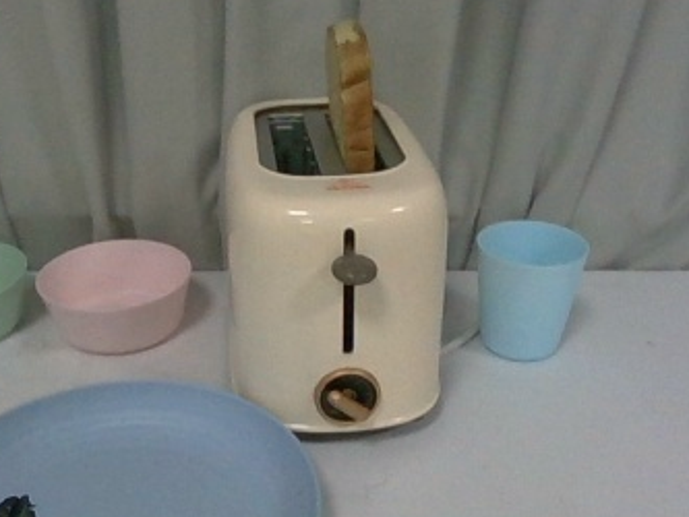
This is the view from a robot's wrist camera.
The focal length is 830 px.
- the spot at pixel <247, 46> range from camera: 0.599 m
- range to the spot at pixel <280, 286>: 0.462 m
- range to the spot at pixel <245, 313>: 0.485 m
